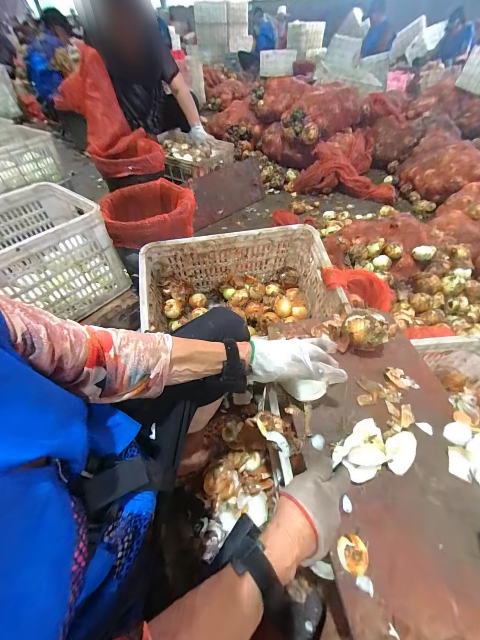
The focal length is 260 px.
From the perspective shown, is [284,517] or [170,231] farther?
[170,231]

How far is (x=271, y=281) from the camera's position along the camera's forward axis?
101.1 centimetres

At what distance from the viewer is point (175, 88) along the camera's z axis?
1477 mm

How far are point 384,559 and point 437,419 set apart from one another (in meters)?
0.235

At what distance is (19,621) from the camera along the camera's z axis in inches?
6.73

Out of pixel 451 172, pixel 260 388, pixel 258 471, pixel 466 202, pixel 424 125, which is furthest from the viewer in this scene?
pixel 424 125

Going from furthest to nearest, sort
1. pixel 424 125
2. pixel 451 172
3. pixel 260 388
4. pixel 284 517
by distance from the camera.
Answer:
pixel 424 125, pixel 451 172, pixel 260 388, pixel 284 517

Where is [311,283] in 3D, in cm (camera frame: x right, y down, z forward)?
(24.0, -12.1, 86.8)

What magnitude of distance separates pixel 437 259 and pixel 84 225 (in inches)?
48.82

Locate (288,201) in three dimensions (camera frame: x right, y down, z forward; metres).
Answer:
(0.303, -0.746, 1.637)

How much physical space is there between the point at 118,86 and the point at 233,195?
1000mm

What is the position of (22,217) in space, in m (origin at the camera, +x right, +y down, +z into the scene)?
(-0.722, -0.340, 0.859)

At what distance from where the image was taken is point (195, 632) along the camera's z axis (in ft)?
0.720

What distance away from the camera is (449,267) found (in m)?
0.994

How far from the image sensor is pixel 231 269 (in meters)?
0.906

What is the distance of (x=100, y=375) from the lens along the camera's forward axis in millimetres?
318

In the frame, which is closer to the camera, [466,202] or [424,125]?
[466,202]

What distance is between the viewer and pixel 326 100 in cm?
171.8

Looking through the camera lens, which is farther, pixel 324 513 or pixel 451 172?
pixel 451 172

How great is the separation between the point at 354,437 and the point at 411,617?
0.198 m

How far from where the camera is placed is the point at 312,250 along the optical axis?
2.585ft

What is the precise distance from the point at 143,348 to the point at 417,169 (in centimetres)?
201.6

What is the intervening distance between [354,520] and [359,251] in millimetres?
933
